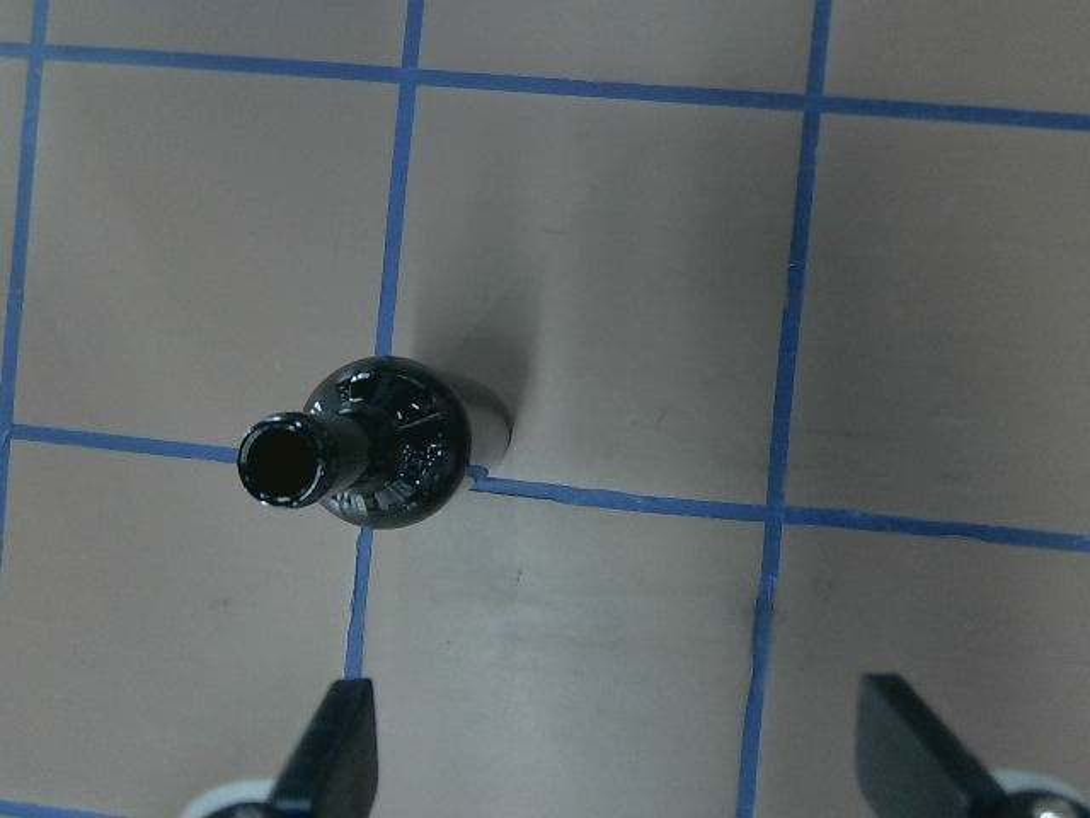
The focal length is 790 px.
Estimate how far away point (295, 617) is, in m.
0.48
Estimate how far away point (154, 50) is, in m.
0.48
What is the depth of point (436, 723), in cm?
47.8
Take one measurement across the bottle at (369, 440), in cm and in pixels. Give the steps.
True size ≈ 7.0 cm
Opposite edges: (327, 377), (422, 518)
Size in the image = √((422 - 327)² + (518 - 377)²) = 170 px
